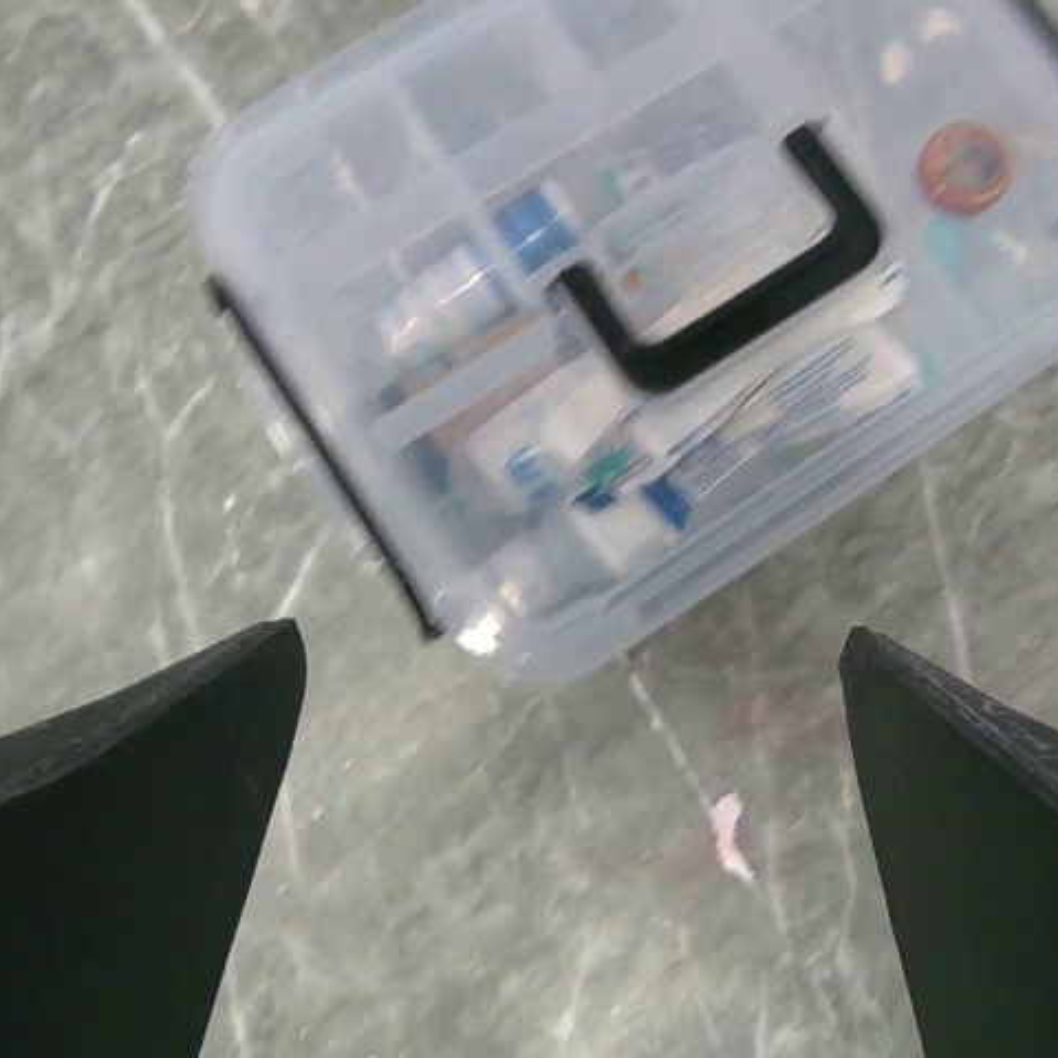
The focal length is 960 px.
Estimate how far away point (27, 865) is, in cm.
8.0
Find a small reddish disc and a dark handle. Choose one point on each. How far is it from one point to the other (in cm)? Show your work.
Small reddish disc: pixel (964, 166), depth ≈ 24.9 cm
Dark handle: pixel (666, 362), depth ≈ 23.5 cm
Difference in the image plane ≈ 9.6 cm
Depth difference = 24.9 - 23.5 = 1.4 cm
Straight-line distance = √(difference in the image plane² + depth difference²) = √(9.6² + 1.4²) = 9.7 cm
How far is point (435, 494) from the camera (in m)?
0.233
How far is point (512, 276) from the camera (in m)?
0.239
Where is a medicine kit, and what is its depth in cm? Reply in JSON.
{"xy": [653, 252], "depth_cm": 23.9}
